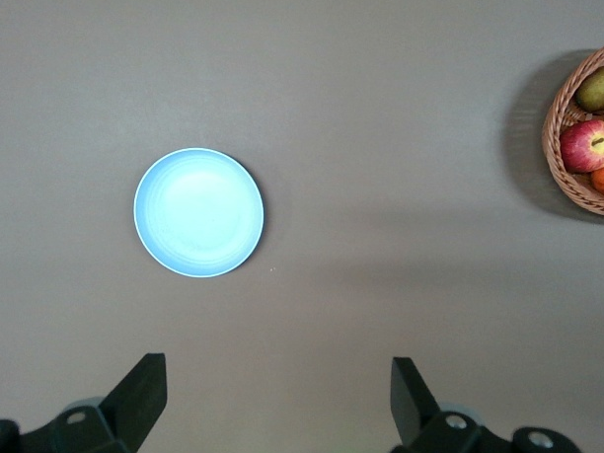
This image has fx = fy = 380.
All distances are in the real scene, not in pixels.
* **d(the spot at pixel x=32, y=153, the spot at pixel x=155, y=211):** 210 mm
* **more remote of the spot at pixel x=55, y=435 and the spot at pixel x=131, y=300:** the spot at pixel x=131, y=300
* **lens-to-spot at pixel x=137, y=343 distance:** 637 mm
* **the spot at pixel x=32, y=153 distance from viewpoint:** 592 mm
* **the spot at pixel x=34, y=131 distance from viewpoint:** 587 mm
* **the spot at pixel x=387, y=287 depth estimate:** 625 mm
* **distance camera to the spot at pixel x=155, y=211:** 599 mm
